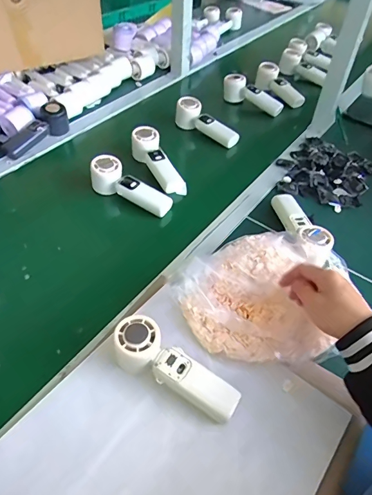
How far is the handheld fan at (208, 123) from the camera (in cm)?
85.8
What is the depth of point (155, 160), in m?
0.738
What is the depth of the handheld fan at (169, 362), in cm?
45.1
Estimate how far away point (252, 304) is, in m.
0.501
